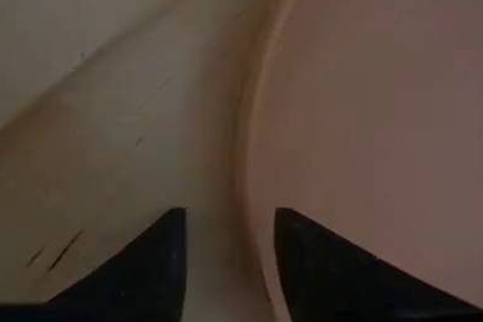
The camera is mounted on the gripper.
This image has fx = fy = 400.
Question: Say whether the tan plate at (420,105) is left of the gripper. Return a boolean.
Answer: false

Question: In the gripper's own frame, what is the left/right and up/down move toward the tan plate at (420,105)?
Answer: 7.3 cm to the right, 2.3 cm up

